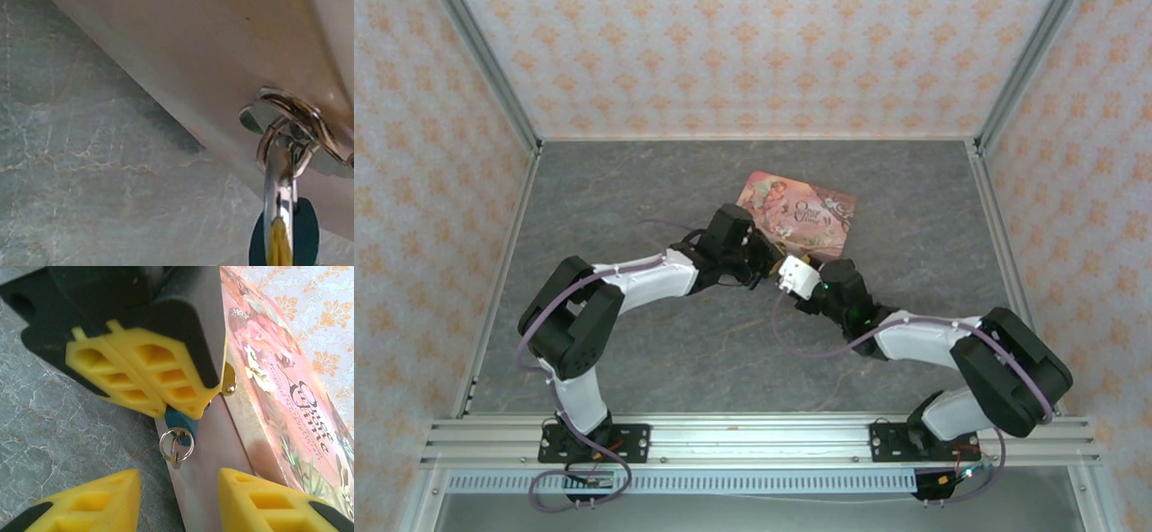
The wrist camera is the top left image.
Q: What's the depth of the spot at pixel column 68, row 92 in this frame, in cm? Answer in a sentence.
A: The range from the camera to the spot at pixel column 68, row 92 is 15.4 centimetres.
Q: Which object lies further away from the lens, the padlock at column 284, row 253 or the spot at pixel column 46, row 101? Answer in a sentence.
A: Of the padlock at column 284, row 253 and the spot at pixel column 46, row 101, the more distant from the viewpoint is the spot at pixel column 46, row 101.
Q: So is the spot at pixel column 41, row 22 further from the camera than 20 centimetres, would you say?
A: Nope
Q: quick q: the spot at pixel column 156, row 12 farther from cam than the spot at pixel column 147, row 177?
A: Nope
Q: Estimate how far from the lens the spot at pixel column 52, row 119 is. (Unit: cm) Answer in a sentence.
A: The estimated depth of the spot at pixel column 52, row 119 from the camera is 15.5 centimetres.
